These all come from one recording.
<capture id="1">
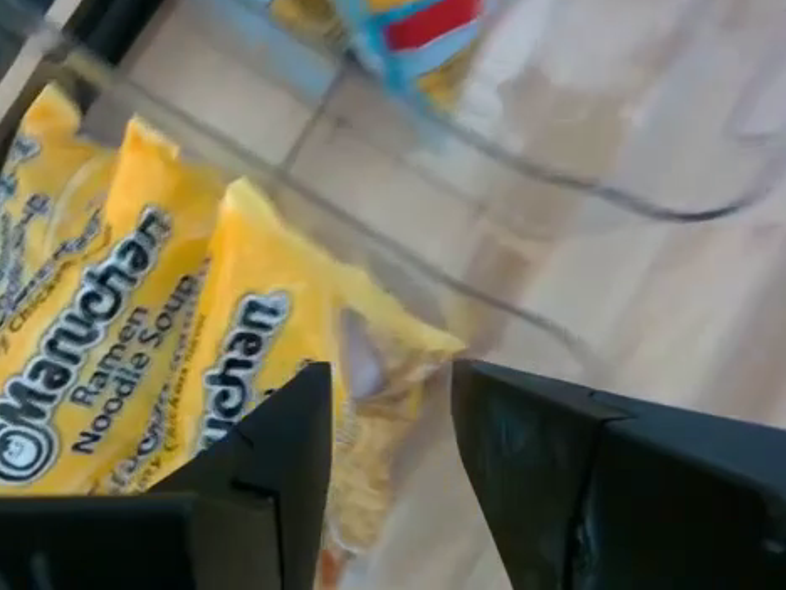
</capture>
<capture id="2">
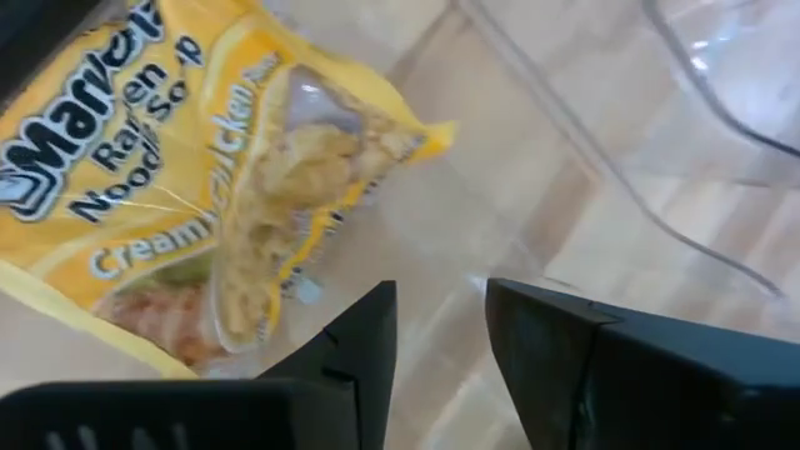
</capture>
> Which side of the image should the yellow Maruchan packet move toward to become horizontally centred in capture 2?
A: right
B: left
A: right
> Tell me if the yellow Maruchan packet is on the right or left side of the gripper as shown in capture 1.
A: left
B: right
A: left
